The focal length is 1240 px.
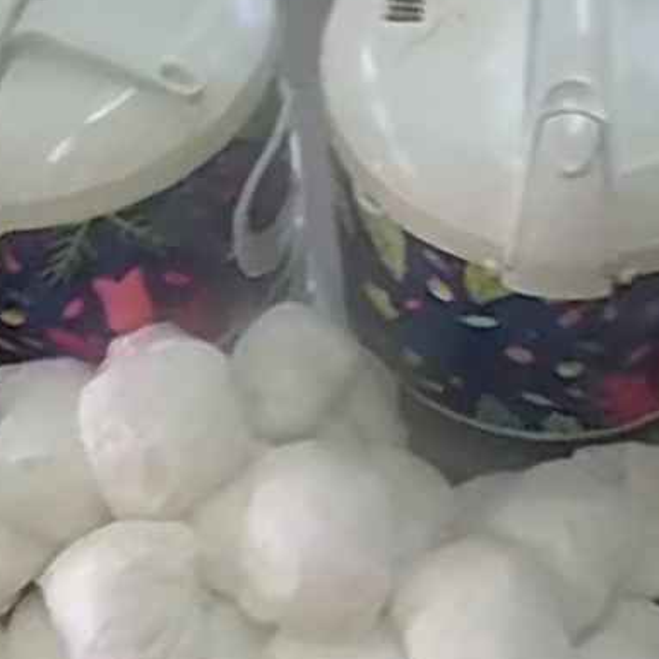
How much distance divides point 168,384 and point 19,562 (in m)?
0.12

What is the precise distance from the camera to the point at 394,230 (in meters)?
0.61

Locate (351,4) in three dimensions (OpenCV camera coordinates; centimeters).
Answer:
(1.2, -16.9, 63.4)

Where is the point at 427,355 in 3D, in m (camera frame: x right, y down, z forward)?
(0.054, 0.014, 0.689)

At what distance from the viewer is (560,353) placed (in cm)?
63.7

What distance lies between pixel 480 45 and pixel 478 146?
2.24 inches

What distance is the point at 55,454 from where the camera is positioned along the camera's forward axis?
1.975 ft

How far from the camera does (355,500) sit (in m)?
0.59

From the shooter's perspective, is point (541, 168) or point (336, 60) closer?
point (541, 168)

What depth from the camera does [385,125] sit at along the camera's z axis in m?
0.61

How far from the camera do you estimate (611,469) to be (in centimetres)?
66.5

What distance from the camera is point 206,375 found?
615 millimetres

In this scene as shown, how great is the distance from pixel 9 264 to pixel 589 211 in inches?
11.68

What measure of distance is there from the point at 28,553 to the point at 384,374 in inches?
8.64

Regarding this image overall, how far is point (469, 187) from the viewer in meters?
0.58

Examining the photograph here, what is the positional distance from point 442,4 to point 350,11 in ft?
0.16

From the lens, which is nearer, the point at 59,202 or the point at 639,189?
the point at 639,189

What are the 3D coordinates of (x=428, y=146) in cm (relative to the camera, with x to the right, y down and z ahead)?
(4.9, -9.0, 60.0)

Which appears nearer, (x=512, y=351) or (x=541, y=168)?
(x=541, y=168)

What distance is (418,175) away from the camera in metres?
0.60

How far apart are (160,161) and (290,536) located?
0.20 metres
